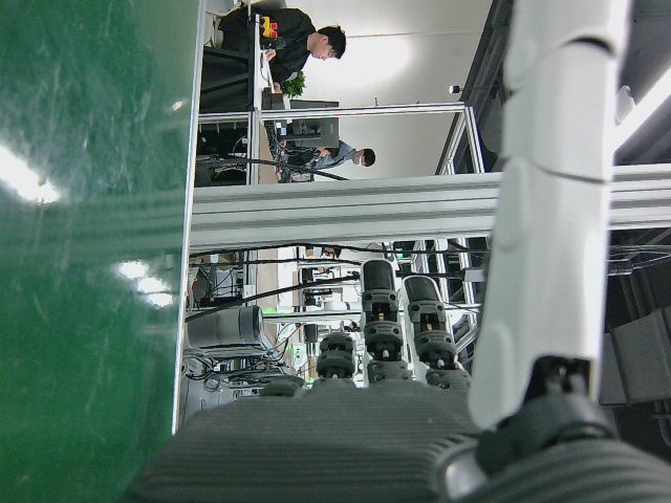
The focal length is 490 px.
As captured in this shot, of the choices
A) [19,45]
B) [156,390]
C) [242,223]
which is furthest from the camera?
[242,223]

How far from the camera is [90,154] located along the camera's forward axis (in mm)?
202

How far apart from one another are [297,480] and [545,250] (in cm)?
5.4

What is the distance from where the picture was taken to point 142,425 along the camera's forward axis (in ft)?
0.811

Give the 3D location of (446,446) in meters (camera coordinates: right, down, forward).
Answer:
(0.019, 0.034, 0.085)

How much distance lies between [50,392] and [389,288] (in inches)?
5.76

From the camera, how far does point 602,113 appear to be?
75 millimetres

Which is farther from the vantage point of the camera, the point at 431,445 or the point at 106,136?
the point at 106,136

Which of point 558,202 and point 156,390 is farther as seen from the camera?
point 156,390

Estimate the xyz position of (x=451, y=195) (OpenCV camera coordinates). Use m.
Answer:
(0.120, -0.063, 0.511)

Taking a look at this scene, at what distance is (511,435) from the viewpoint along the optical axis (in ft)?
0.243

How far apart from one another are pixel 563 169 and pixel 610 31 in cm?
2.4

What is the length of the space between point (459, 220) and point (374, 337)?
0.330 metres

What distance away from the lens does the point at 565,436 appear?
0.069m

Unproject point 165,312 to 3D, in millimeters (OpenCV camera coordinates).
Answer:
(-101, 34, 285)

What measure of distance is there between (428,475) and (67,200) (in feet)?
0.545

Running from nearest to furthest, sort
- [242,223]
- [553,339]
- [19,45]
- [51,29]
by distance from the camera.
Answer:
[553,339], [19,45], [51,29], [242,223]

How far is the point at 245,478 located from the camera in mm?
80

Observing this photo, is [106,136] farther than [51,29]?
Yes

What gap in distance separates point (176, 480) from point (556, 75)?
0.295 ft

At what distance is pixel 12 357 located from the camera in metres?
0.149

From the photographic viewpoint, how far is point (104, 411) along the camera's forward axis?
0.207 m

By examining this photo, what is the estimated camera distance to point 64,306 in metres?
0.179
